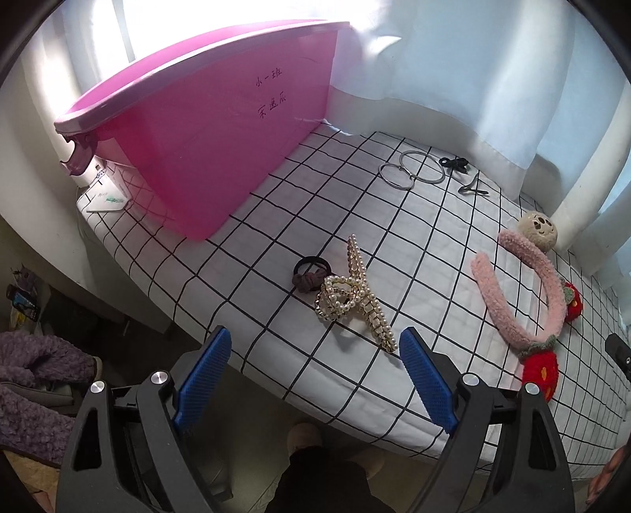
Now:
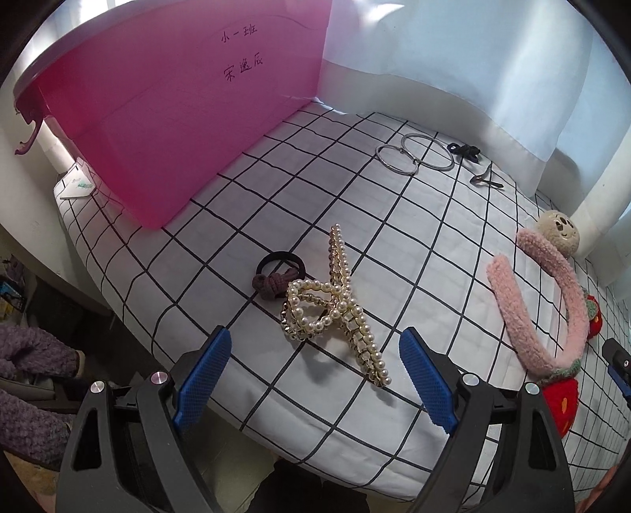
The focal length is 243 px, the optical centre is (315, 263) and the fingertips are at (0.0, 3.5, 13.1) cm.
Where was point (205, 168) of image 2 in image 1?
[241, 189]
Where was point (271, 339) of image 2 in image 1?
[308, 322]
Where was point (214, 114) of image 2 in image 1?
[250, 145]
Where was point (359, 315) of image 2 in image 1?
[373, 299]
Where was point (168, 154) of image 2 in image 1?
[216, 180]
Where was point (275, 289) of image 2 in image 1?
[310, 284]
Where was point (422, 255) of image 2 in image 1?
[418, 255]
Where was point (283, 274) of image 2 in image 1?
[315, 273]
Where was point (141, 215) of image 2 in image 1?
[192, 229]
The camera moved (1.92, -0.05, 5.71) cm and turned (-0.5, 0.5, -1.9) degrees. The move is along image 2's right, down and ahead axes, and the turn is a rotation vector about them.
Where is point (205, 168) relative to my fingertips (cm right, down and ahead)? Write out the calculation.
In image 1: (241, 189)
Lens distortion: too large to triangulate
Depth ≈ 19.4 cm
Right of the camera ≈ -10.1 cm
Down from the camera ≈ -8.7 cm
Offset = (right, down, depth) - fingertips = (-10.1, -8.7, 19.4) - (0.0, 3.5, 13.1) = (-10.1, -12.2, 6.3) cm
Between the fingers? no
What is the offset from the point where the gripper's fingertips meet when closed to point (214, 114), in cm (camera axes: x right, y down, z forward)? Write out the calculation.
In image 1: (250, 145)
Lens distortion: too large to triangulate
Depth ≈ 15.9 cm
Right of the camera ≈ -8.3 cm
Down from the camera ≈ -12.2 cm
Offset = (right, down, depth) - fingertips = (-8.3, -12.2, 15.9) - (0.0, 3.5, 13.1) = (-8.3, -15.7, 2.8) cm
Between the fingers? no
